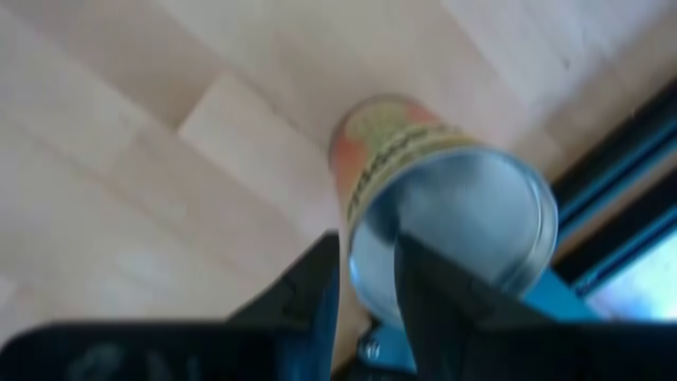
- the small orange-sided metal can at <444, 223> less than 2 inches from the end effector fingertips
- yep
